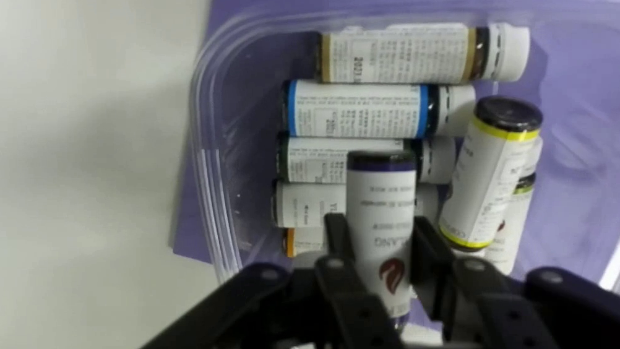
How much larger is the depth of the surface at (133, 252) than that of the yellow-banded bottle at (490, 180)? 10.6 cm
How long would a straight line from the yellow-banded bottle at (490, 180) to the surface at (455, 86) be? 4.1 cm
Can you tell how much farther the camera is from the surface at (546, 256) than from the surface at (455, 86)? 5.8 cm
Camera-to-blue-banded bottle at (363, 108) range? 18.5 cm
